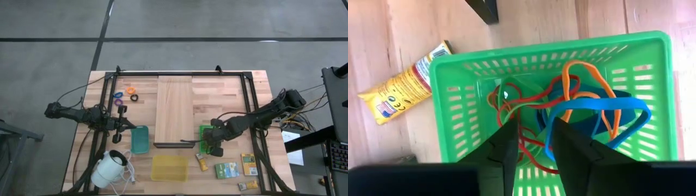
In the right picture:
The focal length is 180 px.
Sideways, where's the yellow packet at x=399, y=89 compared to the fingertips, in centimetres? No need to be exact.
Laterally, the yellow packet at x=399, y=89 lies away from the gripper tips by 12 centimetres to the left.
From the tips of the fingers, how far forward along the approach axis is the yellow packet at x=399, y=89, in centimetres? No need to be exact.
The forward distance from the fingertips along the tool axis to the yellow packet at x=399, y=89 is 5 centimetres.
